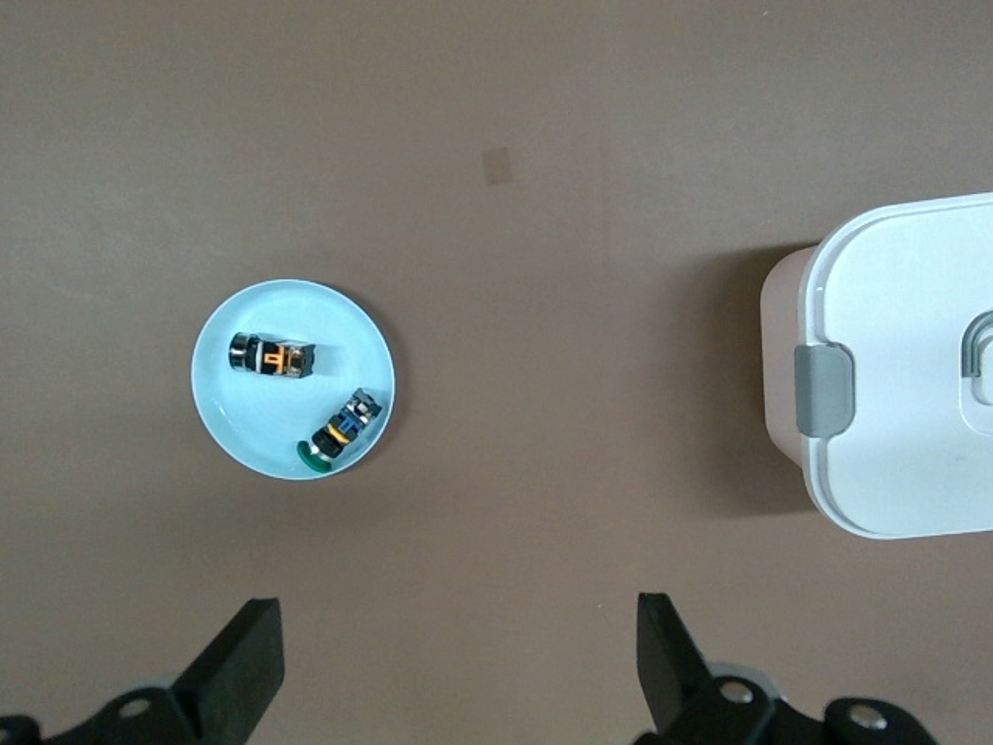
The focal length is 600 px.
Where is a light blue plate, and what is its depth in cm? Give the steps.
Position in the image: (256, 415)
Edge pixels: (191, 379), (394, 379)
Size in the image = 394 - 191 = 203 px
Physical size: about 18.8 cm
Distance from the camera = focal length * physical size / size in the image = 600 * 18.8 / 203 = 55.6 cm
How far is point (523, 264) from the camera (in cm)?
55.0
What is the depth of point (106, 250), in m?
0.547
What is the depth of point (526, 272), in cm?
55.1
